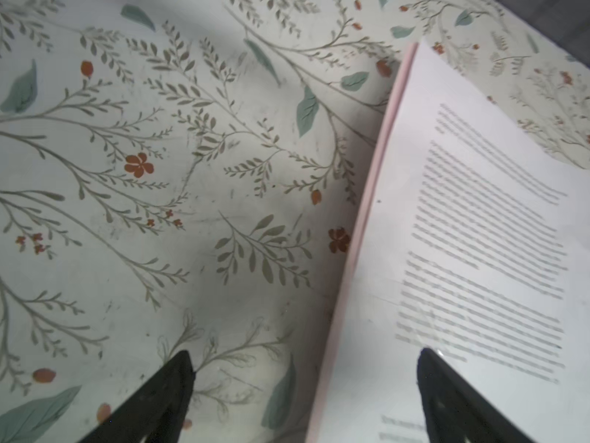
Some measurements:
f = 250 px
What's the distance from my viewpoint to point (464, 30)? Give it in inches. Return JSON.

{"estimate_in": 9.9}

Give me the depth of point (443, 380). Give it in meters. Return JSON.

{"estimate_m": 0.076}

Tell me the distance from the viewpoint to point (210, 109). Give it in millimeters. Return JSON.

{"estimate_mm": 165}

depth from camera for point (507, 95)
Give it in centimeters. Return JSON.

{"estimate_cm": 24.6}

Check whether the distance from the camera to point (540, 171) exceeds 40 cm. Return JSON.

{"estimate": false}

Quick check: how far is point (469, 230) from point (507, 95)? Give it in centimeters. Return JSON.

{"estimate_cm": 17.2}

